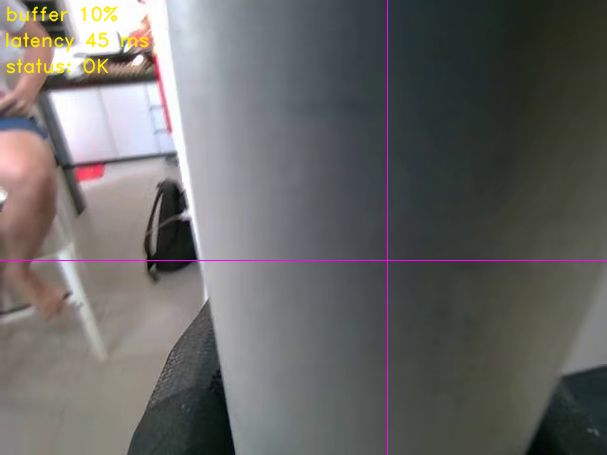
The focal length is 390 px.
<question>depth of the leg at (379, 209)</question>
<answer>0.050 metres</answer>
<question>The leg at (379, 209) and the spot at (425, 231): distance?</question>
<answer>0.007 metres</answer>
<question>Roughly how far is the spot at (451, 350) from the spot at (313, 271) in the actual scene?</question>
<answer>0.023 metres</answer>
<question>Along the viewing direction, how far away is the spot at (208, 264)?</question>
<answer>0.064 metres</answer>
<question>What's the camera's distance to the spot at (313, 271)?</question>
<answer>0.054 metres</answer>
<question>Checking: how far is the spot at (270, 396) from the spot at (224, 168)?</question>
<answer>0.038 metres</answer>
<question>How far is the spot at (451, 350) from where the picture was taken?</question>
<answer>0.055 metres</answer>
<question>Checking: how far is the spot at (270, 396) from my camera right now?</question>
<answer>0.063 metres</answer>
